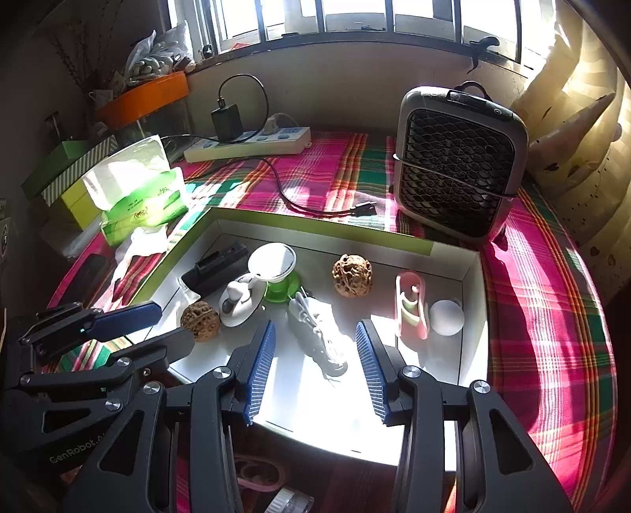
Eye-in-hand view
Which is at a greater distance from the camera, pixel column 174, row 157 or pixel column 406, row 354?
Pixel column 174, row 157
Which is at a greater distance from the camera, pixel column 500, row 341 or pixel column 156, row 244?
Pixel column 156, row 244
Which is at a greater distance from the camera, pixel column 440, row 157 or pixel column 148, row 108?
Pixel column 148, row 108
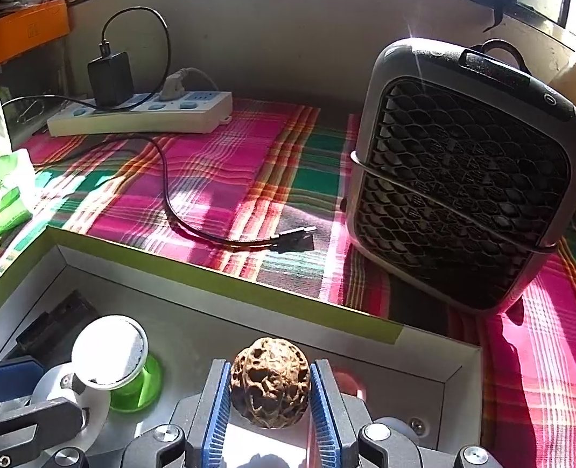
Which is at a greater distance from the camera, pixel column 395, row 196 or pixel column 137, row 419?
Pixel column 395, row 196
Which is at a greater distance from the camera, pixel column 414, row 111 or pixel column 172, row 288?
Pixel column 172, row 288
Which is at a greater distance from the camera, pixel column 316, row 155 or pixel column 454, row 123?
Pixel column 316, row 155
